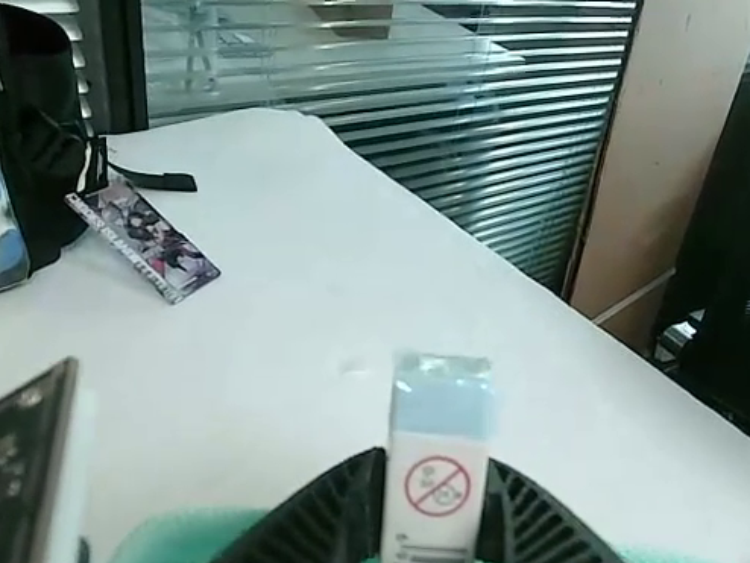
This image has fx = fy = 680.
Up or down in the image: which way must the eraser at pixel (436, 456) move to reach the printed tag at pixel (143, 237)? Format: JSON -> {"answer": "up"}
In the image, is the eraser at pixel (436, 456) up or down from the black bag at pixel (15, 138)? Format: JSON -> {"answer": "down"}
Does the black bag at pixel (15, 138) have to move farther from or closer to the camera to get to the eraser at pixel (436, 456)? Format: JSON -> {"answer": "closer"}
